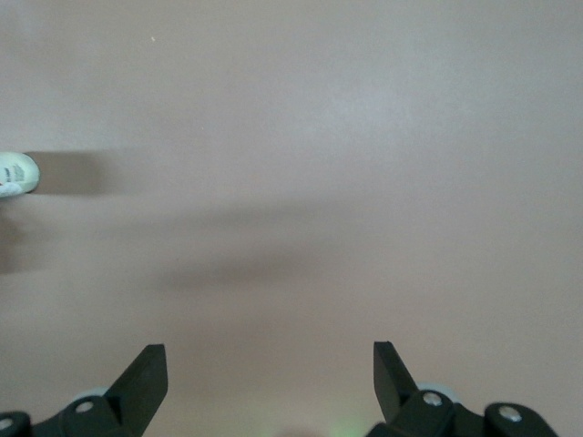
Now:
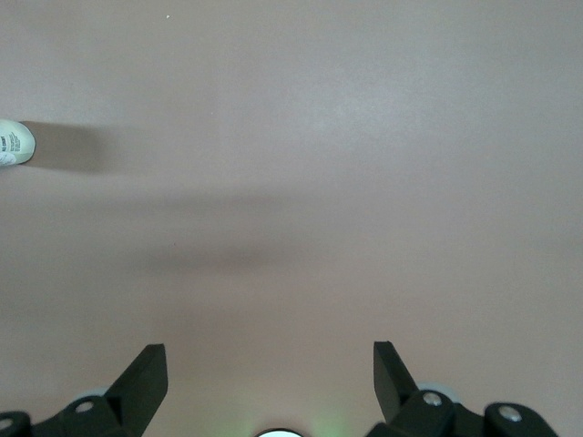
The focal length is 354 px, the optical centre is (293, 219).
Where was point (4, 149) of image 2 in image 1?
[8, 180]
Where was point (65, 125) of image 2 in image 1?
[65, 152]
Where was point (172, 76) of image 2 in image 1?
[162, 96]
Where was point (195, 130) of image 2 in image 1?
[188, 146]
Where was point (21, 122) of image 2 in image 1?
[25, 153]
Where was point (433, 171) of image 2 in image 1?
[429, 166]
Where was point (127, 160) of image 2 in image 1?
[125, 181]
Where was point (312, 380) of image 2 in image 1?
[325, 388]
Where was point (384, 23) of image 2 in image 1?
[365, 22]
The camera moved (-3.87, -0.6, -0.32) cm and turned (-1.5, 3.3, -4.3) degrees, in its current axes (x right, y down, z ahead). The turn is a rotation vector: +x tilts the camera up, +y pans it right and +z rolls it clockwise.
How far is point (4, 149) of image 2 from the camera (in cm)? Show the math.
Same point in image 1: (8, 180)
Lens distortion: small
Without the rotation = (8, 180) rotated by (1.5, -3.3, 4.3) degrees = (-24, 145)
Disparity in x = -24 - 4 = -28 px
Pixels from centre = -24 - 293 = -317 px
Depth = (focal length * move right - pixels from centre * move ahead) / disparity = (354 * (-3.87) - (-317) * (-0.32)) / (-28) = (-1369.98 - 101.44) / (-28) = -1471.42 / (-28) = 52.6 cm
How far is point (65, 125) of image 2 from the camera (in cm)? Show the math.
Same point in image 1: (65, 152)
Lens distortion: small
Without the rotation = (65, 152) rotated by (1.5, -3.3, 4.3) degrees = (40, 121)
Disparity in x = 40 - 65 = -25 px
Pixels from centre = 40 - 293 = -253 px
Depth = (focal length * move right - pixels from centre * move ahead) / disparity = (354 * (-3.87) - (-253) * (-0.32)) / (-25) = (-1369.98 - 80.96) / (-25) = -1450.94 / (-25) = 58.0 cm
